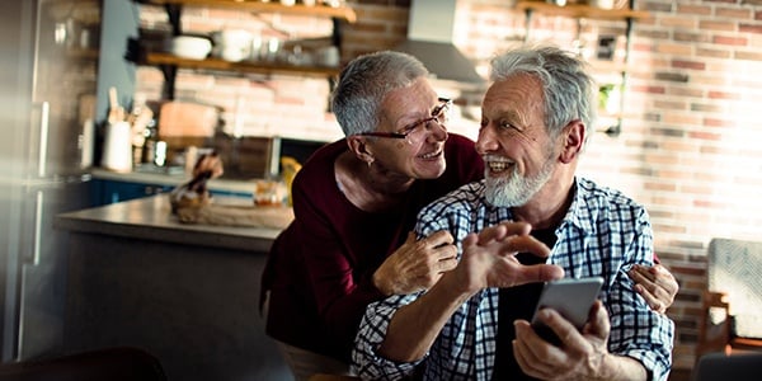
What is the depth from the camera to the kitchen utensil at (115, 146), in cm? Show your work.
Opposite edges: (117, 121), (117, 172)
Physical size across the view: about 27.3 cm
Apparent size = 172 - 121 = 51 px
Focal length: about 980 px
Depth = focal length * physical size / apparent size = 980 * 27.3 / 51 = 524.6 cm
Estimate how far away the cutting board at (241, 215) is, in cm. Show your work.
Opposite edges: (176, 212), (293, 218)
Physical size across the view: about 39.0 cm
Apparent size = sqrt((293 - 176)^2 + (218 - 212)^2) = 117 px
Depth = focal length * physical size / apparent size = 980 * 39.0 / 117 = 326.7 cm
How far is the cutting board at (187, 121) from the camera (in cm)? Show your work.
Opposite edges: (158, 119), (217, 119)
Physical size across the view: about 33.7 cm
Apparent size = 217 - 158 = 59 px
Depth = focal length * physical size / apparent size = 980 * 33.7 / 59 = 559.8 cm
